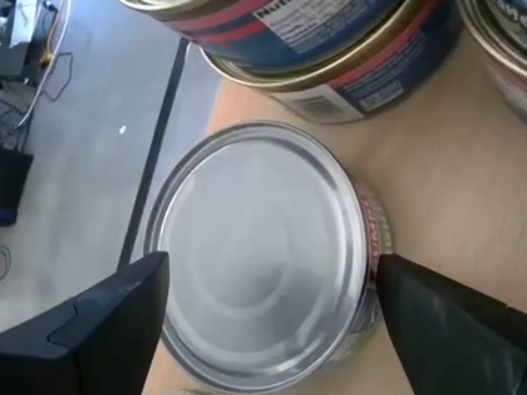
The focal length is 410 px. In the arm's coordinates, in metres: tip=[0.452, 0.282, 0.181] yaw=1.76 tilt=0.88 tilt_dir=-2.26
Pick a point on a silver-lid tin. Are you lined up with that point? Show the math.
Silver-lid tin: pixel (264, 269)
Where the gripper would land if it went straight down: (276, 275)
Error right in the picture ≈ -0.004 m
Error up in the picture ≈ 0.002 m
Picture right, in the arm's axes = (cos(yaw), sin(yaw)) = (cos(1.76), sin(1.76)) = (-0.188, 0.982)
Picture up, in the arm's axes = (-sin(yaw), cos(yaw)) = (-0.982, -0.188)
Move = error right · picture right + error up · picture up = -0.004 · (-0.188, 0.982) + 0.002 · (-0.982, -0.188) = (-0.001, -0.004) m
New position = tip + move = (0.452, 0.282) + (-0.001, -0.004) = (0.451, 0.278) m
Length of the move = √((-0.001)² + (-0.004)²) = 0.004 m
Lined up (within 0.02 m)? 0.004 < 0.02, so yes
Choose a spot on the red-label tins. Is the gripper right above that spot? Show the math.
Red-label tins: pixel (320, 34)
Where the gripper would land if it went straight down: (276, 275)
Error right in the picture ≈ 0.026 m
Error up in the picture ≈ 0.055 m
Picture right, in the arm's axes = (cos(yaw), sin(yaw)) = (cos(1.76), sin(1.76)) = (-0.188, 0.982)
Picture up, in the arm's axes = (-sin(yaw), cos(yaw)) = (-0.982, -0.188)
Move = error right · picture right + error up · picture up = 0.026 · (-0.188, 0.982) + 0.055 · (-0.982, -0.188) = (-0.059, 0.015) m
New position = tip + move = (0.452, 0.282) + (-0.059, 0.015) = (0.393, 0.297) m
Length of the move = √((-0.059)² + 0.015²) = 0.061 m
Lined up (within 0.02 m)? 0.061 ≥ 0.02, so no
